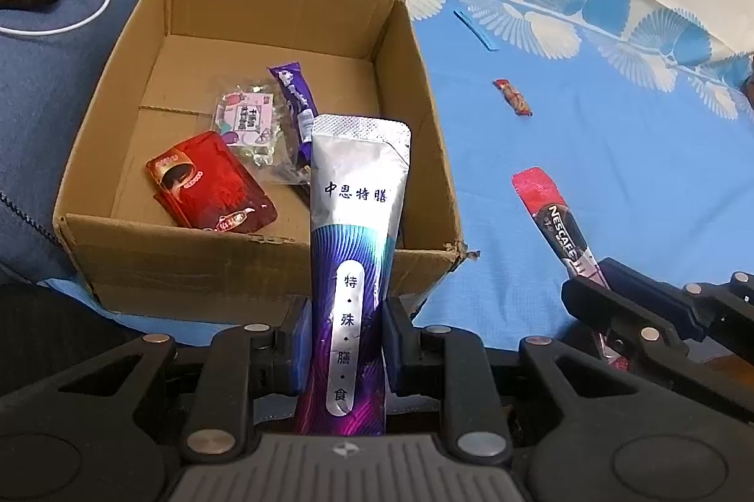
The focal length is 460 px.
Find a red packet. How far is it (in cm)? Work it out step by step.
Location: (213, 185)
Edges: (174, 220), (244, 166)
Size in the image = sqrt((244 - 174)^2 + (220 - 166)^2) = 88 px
Actual size ≈ 7.8 cm
Depth = focal length * actual size / size in the image = 460 * 7.8 / 88 = 40.8 cm
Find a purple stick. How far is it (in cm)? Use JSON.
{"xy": [293, 98], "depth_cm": 44.1}
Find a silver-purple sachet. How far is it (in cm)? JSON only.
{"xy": [355, 228], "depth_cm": 16.1}
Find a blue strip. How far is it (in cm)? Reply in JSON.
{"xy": [476, 30], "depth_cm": 72.2}
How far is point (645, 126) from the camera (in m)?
0.695
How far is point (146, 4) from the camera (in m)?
0.402
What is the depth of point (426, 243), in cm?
36.8
